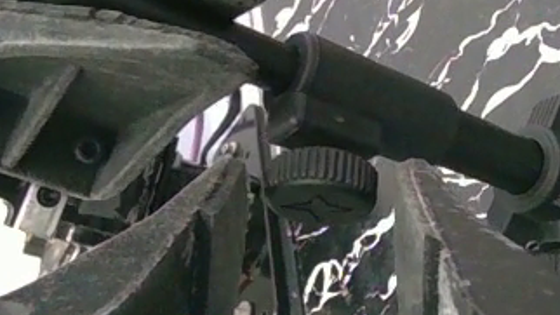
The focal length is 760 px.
How wide do my fingers need to spread to hold the small knurled knob at (320, 188) (mm)?
21 mm

distance from camera to the small knurled knob at (320, 188) (mm)?
140 mm

